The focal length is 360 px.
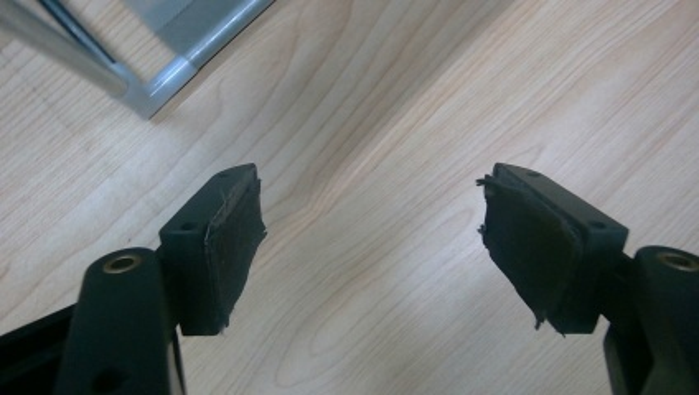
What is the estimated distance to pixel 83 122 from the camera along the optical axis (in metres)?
0.176

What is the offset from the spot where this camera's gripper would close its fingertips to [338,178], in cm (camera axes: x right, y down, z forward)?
(-1.0, -0.5, 6.9)

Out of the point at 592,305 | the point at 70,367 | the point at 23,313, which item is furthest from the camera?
the point at 23,313

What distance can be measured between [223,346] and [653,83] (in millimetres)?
254

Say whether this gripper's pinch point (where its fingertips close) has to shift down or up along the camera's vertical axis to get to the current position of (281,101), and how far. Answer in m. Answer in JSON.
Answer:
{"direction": "up", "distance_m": 0.044}

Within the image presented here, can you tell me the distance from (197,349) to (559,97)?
219mm

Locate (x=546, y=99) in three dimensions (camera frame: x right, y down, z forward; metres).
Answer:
(0.101, -0.050, 0.182)

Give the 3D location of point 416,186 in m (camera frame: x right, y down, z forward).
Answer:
(0.033, -0.005, 0.177)

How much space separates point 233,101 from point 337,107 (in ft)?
0.171

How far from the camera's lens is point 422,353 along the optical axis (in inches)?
6.75

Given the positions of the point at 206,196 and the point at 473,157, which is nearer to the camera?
the point at 206,196

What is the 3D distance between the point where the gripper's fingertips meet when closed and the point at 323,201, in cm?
7.0

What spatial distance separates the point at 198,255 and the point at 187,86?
0.136 metres

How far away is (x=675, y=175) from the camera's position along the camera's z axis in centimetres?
18.0

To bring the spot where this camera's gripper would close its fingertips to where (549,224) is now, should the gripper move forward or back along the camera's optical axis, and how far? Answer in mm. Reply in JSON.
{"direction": "back", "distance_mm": 29}

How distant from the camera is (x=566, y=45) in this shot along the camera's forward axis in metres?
0.184

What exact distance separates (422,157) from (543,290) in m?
0.106

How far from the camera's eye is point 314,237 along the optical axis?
174 mm

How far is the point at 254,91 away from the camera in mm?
179

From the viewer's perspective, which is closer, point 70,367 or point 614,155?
point 70,367

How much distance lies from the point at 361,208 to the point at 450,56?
0.296 feet

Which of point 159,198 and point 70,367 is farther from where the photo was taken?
point 159,198

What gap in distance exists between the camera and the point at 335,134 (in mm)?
178

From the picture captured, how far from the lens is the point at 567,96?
18.2 centimetres

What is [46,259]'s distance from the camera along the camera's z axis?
0.562 feet

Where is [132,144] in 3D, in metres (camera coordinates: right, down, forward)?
(-0.107, -0.027, 0.176)

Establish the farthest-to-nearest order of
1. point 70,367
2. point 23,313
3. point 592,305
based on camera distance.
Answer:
point 23,313 > point 592,305 > point 70,367
